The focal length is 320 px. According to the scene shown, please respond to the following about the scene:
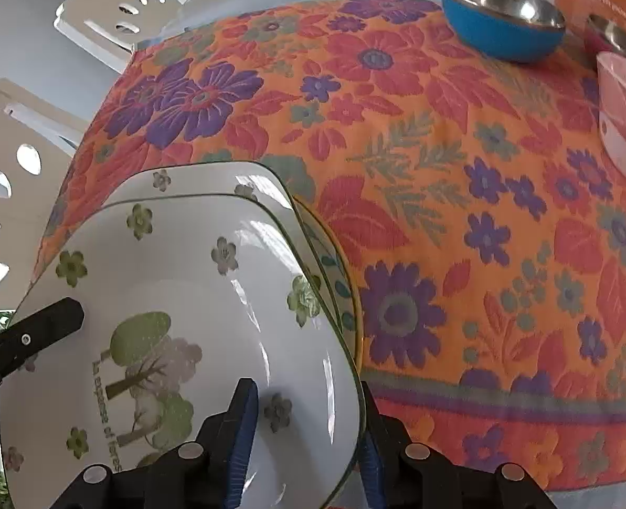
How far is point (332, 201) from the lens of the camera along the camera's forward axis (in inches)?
6.94

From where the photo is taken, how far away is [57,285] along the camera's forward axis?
134 mm

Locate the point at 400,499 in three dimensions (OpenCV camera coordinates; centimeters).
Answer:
(2.2, 5.6, 5.8)

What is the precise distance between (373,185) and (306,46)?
6.35 inches

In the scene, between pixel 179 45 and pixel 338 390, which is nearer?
pixel 338 390

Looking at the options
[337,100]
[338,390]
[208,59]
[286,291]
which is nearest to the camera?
[338,390]

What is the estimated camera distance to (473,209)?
158mm

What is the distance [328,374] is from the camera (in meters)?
0.10

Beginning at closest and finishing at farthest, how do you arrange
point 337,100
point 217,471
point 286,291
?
point 217,471, point 286,291, point 337,100

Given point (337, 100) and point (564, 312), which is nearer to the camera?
point (564, 312)

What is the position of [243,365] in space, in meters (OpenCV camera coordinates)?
(-0.027, 0.043, 0.119)

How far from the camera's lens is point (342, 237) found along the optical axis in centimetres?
16.6

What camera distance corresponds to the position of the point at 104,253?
5.67 inches

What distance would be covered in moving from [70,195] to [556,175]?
0.37 m

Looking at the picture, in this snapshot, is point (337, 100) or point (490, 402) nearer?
point (490, 402)

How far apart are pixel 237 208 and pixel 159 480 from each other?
9.9cm

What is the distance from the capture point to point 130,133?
0.761 feet

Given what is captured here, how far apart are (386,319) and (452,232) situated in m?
0.06

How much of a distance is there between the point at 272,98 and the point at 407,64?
107mm

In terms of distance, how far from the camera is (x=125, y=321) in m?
0.14

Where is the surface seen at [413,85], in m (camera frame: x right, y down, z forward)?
(0.071, -0.123, 0.202)

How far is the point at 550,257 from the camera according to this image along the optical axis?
0.14 m

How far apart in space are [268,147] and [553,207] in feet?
0.58
